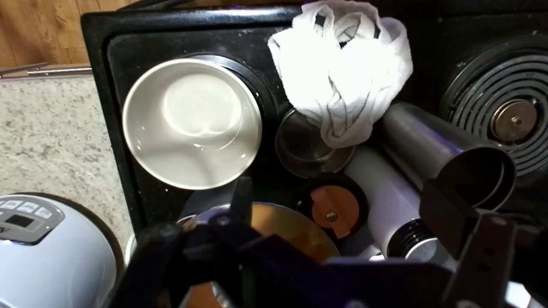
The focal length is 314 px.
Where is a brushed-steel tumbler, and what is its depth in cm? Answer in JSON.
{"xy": [432, 136], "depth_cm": 33.8}
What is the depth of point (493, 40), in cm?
42.9
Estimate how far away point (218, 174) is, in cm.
39.6
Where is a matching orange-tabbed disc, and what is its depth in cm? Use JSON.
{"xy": [335, 210], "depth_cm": 34.3}
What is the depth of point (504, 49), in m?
0.434
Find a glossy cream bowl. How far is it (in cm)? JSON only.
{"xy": [189, 141], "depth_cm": 43.2}
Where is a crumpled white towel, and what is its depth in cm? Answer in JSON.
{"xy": [340, 73], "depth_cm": 34.6}
